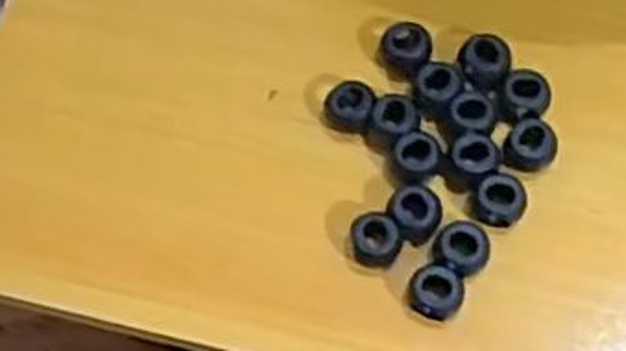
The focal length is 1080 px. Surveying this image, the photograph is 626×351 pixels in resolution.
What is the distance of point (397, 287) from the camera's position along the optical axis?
34.7cm

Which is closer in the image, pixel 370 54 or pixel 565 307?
pixel 565 307

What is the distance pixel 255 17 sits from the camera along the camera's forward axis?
38.8 cm

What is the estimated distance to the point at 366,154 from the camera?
1.189ft

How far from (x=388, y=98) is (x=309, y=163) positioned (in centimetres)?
3.4

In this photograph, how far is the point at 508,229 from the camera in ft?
1.129

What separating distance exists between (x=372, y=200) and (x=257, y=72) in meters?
0.062

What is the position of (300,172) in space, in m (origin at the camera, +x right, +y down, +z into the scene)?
(-0.004, -0.001, 0.362)

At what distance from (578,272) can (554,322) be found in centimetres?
1.8

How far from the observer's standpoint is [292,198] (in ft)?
1.176

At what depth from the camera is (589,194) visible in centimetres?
35.0

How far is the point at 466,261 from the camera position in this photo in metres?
0.338

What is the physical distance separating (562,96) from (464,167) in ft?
0.145

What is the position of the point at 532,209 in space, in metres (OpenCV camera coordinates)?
(0.071, 0.011, 0.346)

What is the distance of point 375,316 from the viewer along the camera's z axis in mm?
344

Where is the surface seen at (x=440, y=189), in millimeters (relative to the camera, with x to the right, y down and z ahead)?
(42, 5, 358)

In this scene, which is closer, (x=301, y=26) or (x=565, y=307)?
(x=565, y=307)

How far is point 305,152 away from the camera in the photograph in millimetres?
365

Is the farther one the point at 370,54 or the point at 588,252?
the point at 370,54

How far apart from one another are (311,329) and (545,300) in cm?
7.5

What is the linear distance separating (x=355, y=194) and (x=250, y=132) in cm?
4.3
